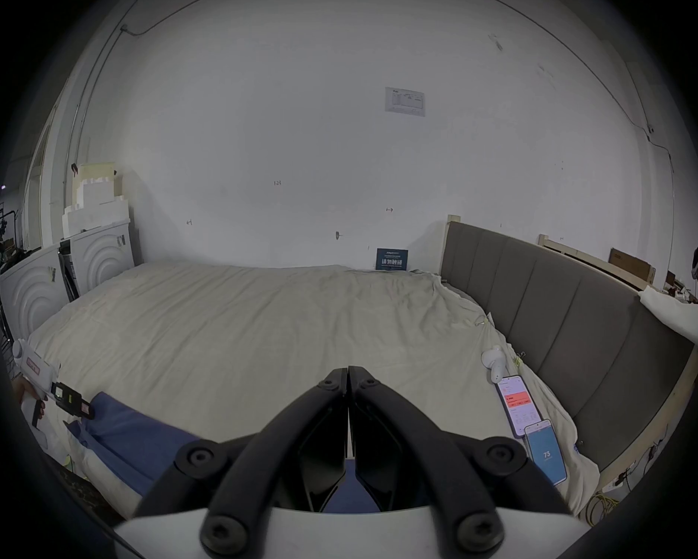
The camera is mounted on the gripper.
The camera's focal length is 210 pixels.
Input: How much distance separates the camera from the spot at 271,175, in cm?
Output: From where the picture was taken, the spot at 271,175 is about 101.1 cm away.
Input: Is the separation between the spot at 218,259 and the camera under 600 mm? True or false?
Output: False
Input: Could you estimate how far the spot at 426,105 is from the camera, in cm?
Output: The depth of the spot at 426,105 is 85.5 cm.
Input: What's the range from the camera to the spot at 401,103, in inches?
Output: The range from the camera to the spot at 401,103 is 33.9 in.
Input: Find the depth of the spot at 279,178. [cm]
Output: From where the picture was taken, the spot at 279,178 is about 101.9 cm away.
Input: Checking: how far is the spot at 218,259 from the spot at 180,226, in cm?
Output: The direct distance between the spot at 218,259 and the spot at 180,226 works out to 38.6 cm.
